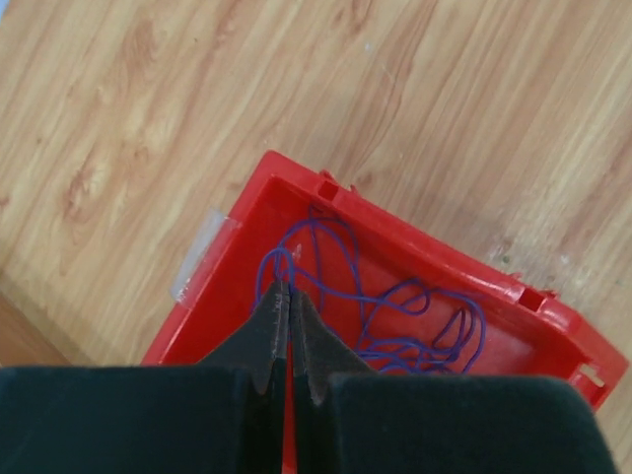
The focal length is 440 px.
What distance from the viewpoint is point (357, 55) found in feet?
0.89

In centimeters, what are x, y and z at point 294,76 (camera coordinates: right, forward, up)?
(-1.4, 28.0, 10.2)

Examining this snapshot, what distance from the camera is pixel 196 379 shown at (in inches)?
1.32

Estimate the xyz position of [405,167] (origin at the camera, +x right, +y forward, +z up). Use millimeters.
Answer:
(51, 258, 40)

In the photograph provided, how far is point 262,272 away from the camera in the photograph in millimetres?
236

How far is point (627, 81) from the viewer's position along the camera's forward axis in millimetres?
237

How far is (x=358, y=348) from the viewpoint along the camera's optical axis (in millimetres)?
250

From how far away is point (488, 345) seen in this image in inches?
9.24

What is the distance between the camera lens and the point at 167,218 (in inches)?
11.45

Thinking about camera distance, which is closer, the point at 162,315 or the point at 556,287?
the point at 556,287

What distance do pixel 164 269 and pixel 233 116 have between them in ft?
0.37

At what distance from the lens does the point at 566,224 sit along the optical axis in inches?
9.31

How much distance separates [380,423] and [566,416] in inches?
0.56

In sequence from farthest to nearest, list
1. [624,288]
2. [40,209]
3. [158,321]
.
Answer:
[40,209], [158,321], [624,288]

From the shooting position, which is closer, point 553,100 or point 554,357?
point 554,357

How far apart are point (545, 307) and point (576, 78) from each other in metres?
0.15

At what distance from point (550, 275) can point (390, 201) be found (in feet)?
0.30

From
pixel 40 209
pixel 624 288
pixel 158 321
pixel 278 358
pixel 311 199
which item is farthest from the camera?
pixel 40 209

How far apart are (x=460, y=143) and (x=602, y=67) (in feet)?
0.27

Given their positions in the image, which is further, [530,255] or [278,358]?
[530,255]

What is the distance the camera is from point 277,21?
11.30 inches

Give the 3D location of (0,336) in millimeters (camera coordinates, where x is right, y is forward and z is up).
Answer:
(-208, 275, -66)

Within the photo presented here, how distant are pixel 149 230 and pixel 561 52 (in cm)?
27.0
